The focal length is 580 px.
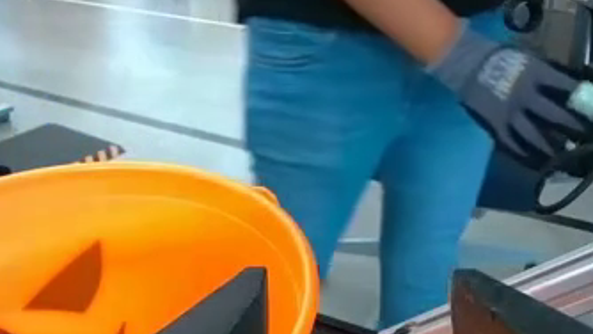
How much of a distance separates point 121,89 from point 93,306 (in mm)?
3346

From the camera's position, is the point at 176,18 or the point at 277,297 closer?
the point at 277,297

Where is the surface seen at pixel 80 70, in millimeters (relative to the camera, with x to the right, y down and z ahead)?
(-1358, -607, 3677)

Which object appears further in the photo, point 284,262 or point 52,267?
point 52,267

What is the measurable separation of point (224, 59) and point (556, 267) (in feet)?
12.61

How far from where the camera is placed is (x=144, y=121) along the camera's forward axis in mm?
3053

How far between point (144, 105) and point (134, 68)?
0.64m

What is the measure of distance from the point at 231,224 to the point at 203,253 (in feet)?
0.07

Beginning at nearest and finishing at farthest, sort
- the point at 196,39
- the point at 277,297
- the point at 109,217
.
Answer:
the point at 277,297 < the point at 109,217 < the point at 196,39

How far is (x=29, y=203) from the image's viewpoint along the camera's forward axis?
215mm

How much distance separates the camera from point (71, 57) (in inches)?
152.38

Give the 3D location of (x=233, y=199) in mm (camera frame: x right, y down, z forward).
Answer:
(-23, 12, 211)

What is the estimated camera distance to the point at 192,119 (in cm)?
309.4

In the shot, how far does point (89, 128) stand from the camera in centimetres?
296.9

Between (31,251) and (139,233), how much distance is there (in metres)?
0.04

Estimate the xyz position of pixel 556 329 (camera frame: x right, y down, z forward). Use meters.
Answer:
(0.036, 0.022, 0.077)

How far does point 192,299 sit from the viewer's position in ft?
0.77

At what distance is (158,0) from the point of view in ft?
16.40

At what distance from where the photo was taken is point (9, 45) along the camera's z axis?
159.28 inches

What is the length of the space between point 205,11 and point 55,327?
4733mm

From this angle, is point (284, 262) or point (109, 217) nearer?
point (284, 262)

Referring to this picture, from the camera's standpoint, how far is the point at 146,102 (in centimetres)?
326.5

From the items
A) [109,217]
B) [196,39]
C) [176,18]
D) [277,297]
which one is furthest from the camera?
[176,18]
